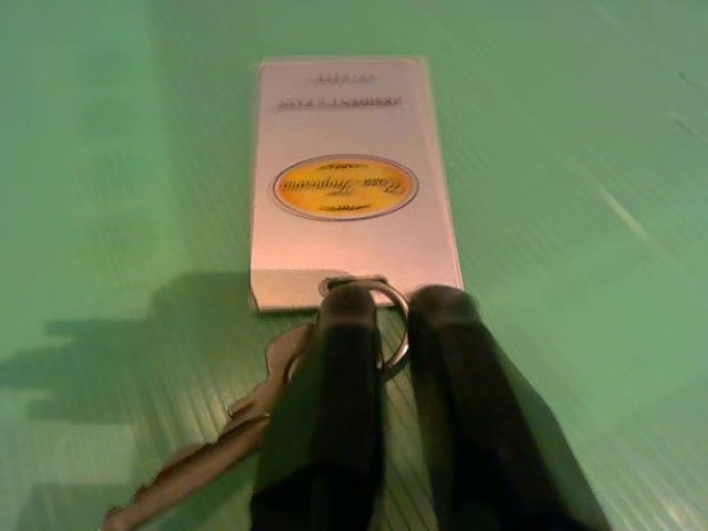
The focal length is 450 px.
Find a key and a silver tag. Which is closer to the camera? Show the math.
Key: at (211, 470), depth ~ 8.7 cm
Silver tag: at (345, 178), depth ~ 11.4 cm
Comparison: 8.7 < 11.4
Closer to the camera: key
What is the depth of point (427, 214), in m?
0.111
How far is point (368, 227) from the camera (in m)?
0.108
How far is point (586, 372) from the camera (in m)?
0.101
